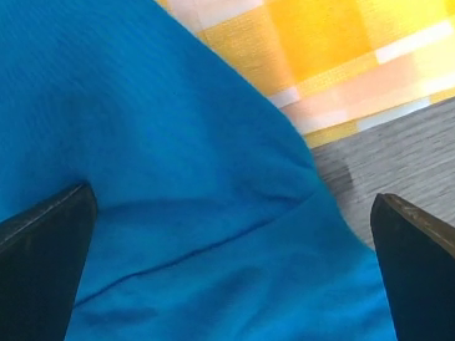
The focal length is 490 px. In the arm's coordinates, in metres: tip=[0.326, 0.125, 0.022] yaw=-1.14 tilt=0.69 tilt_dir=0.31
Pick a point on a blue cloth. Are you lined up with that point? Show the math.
Blue cloth: at (10, 72)
Where the gripper would land if lowered straight down: (228, 202)
Gap right in the image: about -0.061 m
Gap up in the image: about 0.040 m
Image right, in the arm's axes = (cos(yaw), sin(yaw)) = (cos(-1.14), sin(-1.14)) = (0.418, -0.909)
Image up, in the arm's axes = (-sin(yaw), cos(yaw)) = (0.909, 0.418)
Move = gap right * image right + gap up * image up = -0.061 * (0.418, -0.909) + 0.040 * (0.909, 0.418) = (0.011, 0.072) m
Goal = tip + move = (0.326, 0.125) + (0.011, 0.072) = (0.337, 0.197) m
Distance to move = sqrt(0.011^2 + 0.072^2) = 0.073 m
Lined up (within 0.02 m)? 0.073 >= 0.02, so no
